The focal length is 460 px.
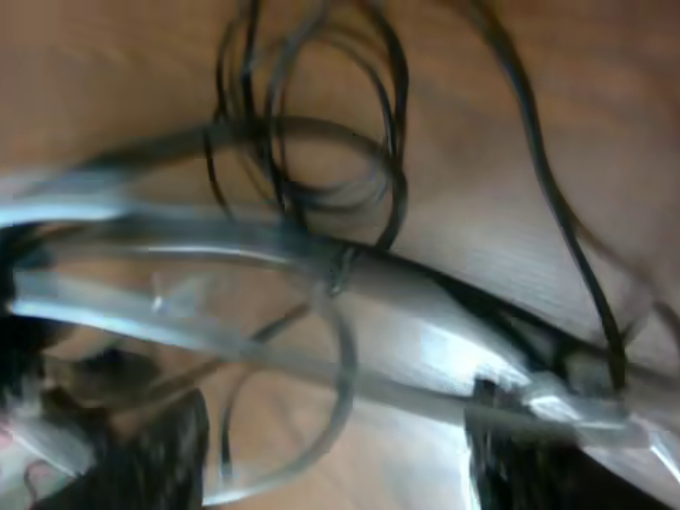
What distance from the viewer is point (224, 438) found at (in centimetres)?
37.1

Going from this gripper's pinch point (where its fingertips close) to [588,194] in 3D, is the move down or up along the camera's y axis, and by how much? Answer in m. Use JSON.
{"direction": "up", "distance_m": 0.060}

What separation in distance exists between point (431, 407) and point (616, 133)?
161mm

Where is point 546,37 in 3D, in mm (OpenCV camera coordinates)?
(85, -90, 191)

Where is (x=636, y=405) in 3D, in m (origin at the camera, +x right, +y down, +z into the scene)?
(0.126, 0.064, 0.198)

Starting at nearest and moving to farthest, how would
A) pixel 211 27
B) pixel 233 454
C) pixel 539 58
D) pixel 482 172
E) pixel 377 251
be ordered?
pixel 539 58
pixel 482 172
pixel 377 251
pixel 211 27
pixel 233 454

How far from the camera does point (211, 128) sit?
1.026 ft

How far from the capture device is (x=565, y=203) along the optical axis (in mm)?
199

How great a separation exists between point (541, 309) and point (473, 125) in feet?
0.296

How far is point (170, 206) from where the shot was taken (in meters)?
0.355

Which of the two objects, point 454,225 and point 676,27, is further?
point 454,225

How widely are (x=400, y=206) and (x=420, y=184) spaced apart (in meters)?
0.016

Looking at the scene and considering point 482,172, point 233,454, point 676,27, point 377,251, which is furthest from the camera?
point 233,454

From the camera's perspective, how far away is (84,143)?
41.0 centimetres

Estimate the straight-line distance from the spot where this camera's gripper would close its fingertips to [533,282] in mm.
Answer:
150

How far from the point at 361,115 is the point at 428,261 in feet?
0.280

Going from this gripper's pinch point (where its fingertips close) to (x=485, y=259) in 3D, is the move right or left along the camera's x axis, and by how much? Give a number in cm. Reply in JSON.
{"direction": "right", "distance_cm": 7.3}

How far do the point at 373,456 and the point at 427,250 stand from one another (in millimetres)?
138

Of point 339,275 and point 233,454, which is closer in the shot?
point 339,275

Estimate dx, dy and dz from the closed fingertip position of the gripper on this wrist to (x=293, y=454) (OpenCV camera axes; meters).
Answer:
(-0.030, 0.108, 0.232)

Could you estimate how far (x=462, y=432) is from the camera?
0.812 feet

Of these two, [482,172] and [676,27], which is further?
[482,172]

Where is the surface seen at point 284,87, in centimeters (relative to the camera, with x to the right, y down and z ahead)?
(-3.3, -10.0, 27.2)

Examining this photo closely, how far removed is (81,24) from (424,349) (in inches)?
15.11

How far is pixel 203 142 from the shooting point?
0.320 meters

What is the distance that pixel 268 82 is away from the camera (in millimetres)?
278

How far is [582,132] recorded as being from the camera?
0.625 feet
